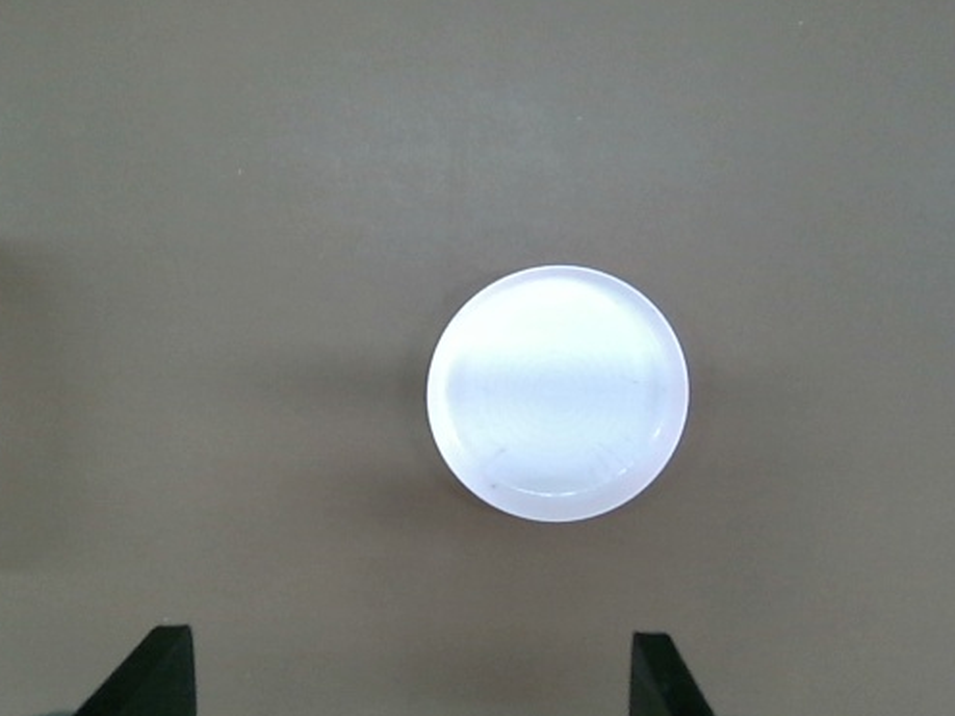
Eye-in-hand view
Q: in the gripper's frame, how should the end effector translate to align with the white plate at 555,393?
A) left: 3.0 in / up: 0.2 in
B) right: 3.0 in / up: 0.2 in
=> B
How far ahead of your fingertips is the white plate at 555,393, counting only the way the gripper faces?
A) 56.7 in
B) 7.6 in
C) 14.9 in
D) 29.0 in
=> C
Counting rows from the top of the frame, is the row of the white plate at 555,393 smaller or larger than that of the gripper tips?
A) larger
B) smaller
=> B
